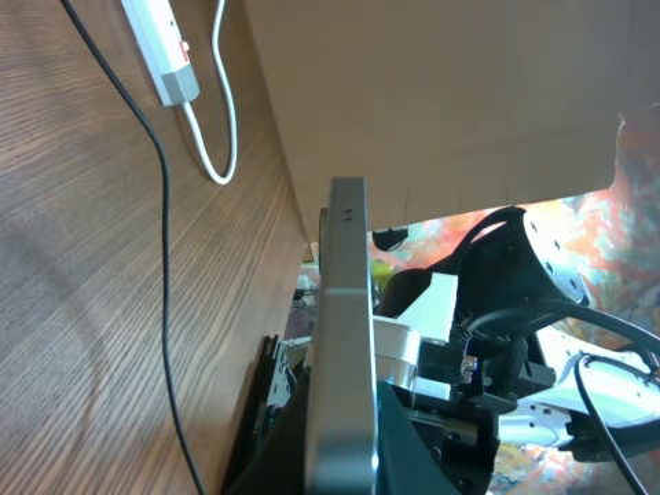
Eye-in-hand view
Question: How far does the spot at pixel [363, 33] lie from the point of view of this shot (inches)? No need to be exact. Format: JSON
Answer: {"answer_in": 31}

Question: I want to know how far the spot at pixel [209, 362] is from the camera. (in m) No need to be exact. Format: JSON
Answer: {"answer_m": 0.46}

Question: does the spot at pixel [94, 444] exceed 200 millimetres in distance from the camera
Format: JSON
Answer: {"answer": true}

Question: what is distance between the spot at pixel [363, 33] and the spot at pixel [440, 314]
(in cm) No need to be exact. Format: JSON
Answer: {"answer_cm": 73}

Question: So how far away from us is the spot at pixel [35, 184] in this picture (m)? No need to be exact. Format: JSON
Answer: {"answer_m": 0.27}

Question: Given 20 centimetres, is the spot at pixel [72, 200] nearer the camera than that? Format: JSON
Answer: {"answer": false}

